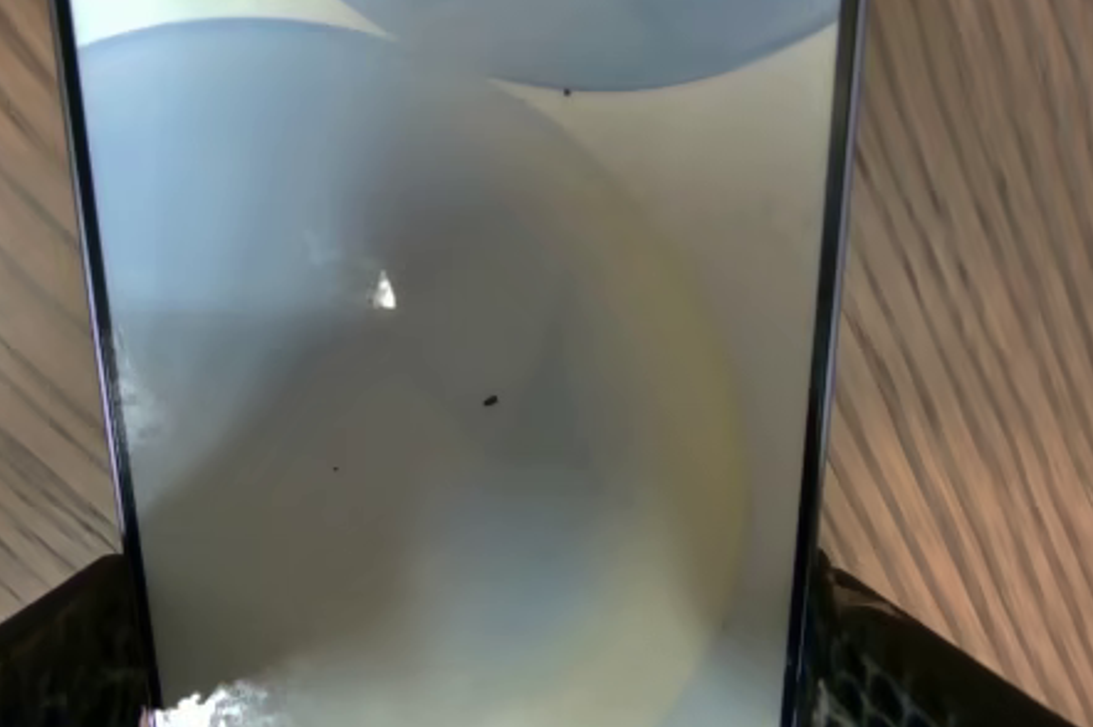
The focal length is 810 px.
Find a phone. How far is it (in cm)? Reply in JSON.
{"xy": [461, 97], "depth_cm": 7.4}
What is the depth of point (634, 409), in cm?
7.9
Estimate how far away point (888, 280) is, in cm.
11.7
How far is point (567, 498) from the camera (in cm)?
8.1
